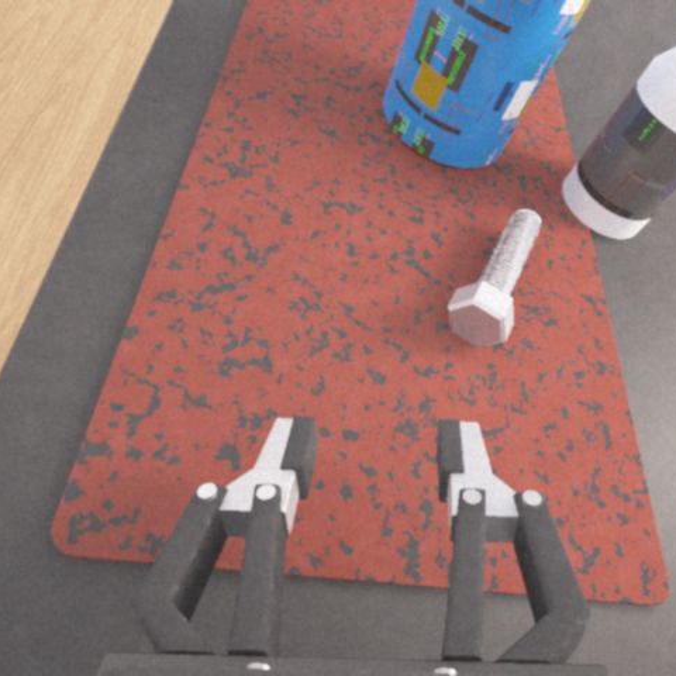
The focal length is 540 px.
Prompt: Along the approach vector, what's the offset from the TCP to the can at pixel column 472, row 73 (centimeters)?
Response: 15.4 centimeters more.

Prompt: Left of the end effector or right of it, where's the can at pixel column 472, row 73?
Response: From what I can see, right.

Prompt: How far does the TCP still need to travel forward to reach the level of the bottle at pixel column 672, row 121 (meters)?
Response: Close to 0.150 meters.

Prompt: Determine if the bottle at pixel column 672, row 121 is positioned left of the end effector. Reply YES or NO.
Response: NO

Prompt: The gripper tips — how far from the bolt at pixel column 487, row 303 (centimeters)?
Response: Around 8.1 centimeters, I'd say.

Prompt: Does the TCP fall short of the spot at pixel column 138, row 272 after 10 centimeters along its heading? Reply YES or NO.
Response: NO

